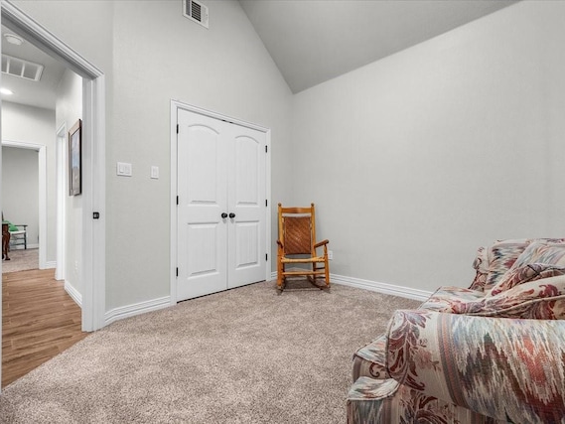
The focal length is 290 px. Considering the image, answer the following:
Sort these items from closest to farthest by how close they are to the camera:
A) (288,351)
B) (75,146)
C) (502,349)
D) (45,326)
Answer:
1. (502,349)
2. (288,351)
3. (45,326)
4. (75,146)

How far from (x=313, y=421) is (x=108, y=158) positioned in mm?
2356

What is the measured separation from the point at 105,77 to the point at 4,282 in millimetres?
3346

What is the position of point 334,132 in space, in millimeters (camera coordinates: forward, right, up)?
(3597, 655, 996)

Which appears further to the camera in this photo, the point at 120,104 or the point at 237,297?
the point at 237,297

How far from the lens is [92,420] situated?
4.20 feet

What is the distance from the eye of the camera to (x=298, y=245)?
3641 mm

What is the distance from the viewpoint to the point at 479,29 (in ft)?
8.10

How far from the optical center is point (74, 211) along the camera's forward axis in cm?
318

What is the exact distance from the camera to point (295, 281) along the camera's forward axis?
12.0ft

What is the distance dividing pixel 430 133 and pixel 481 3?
110 cm

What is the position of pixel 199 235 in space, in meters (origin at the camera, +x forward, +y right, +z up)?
(3.09, -0.87, -0.25)

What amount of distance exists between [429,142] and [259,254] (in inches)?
90.9

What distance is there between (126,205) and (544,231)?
341cm

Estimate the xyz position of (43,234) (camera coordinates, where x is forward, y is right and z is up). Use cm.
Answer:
(491, -390, -37)

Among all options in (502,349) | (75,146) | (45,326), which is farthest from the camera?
(75,146)

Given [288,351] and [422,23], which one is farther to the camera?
[422,23]

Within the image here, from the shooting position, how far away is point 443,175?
269cm

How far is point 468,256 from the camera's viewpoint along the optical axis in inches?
100

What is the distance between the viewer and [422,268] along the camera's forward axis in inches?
111

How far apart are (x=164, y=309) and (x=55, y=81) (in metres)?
4.11

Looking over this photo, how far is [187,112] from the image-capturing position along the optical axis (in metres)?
3.00

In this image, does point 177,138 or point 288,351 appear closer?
point 288,351
